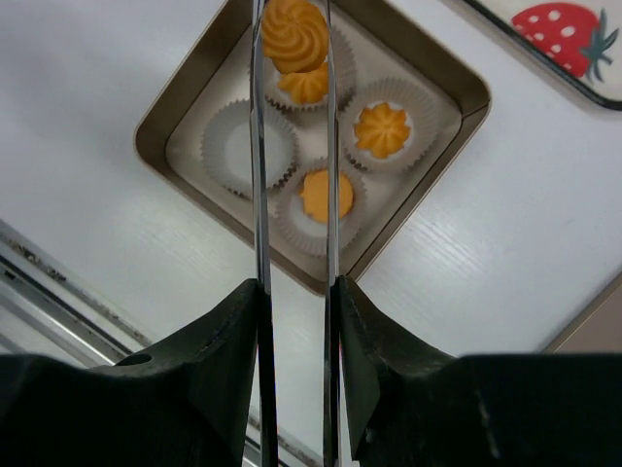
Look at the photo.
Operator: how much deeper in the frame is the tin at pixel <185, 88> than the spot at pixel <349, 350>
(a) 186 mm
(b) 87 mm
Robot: (a) 186 mm
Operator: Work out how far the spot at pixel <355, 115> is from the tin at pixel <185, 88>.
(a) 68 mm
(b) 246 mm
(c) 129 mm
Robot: (c) 129 mm
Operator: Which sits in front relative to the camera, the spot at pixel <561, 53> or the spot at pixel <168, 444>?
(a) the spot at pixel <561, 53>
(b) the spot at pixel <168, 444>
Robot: (b) the spot at pixel <168, 444>
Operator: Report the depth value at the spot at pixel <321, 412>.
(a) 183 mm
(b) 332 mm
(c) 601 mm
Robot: (b) 332 mm
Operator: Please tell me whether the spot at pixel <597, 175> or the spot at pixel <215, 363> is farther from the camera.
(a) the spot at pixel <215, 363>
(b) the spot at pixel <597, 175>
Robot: (b) the spot at pixel <597, 175>
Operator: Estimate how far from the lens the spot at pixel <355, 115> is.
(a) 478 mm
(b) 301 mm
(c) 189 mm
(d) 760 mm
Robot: (b) 301 mm
